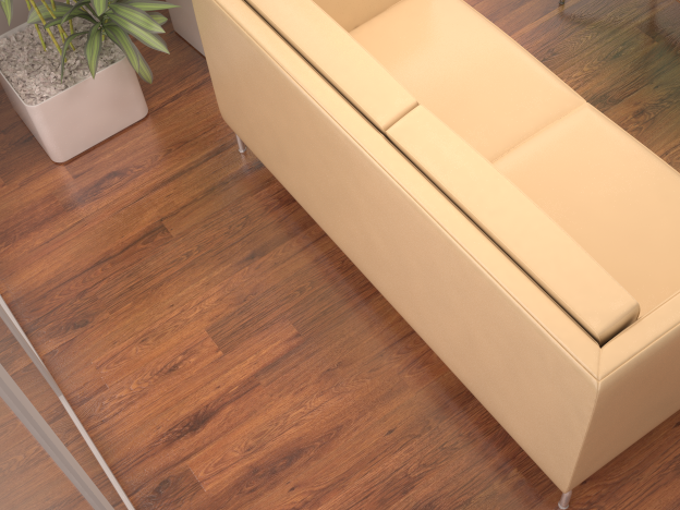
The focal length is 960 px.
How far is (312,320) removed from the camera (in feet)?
10.4

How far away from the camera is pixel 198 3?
3.03m

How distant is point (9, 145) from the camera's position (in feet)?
12.3

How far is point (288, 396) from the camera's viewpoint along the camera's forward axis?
3027 mm

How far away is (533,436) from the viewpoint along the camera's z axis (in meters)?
2.55

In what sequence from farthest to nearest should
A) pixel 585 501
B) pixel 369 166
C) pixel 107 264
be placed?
pixel 107 264, pixel 585 501, pixel 369 166

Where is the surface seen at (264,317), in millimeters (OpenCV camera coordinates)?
(-254, 210, 3208)

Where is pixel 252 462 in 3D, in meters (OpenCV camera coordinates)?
(-0.27, 0.64, 2.90)

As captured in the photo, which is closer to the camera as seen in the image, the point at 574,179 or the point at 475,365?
the point at 475,365

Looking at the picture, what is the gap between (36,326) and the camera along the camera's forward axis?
3260 millimetres

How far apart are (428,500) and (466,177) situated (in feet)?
3.24

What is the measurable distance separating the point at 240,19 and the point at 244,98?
332mm

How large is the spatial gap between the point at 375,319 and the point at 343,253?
0.29 meters

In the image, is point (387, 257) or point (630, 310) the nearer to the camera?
point (630, 310)

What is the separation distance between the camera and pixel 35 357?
2762 mm

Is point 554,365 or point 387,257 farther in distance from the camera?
point 387,257

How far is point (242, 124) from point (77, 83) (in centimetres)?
65

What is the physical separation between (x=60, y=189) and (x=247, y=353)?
1.05 metres

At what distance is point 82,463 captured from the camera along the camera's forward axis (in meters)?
1.78

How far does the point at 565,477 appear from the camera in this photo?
2.51 meters

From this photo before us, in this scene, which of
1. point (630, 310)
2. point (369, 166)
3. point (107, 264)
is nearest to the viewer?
point (630, 310)

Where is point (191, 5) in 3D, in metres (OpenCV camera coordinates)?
(-0.57, -0.94, 3.74)

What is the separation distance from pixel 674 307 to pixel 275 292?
145 cm
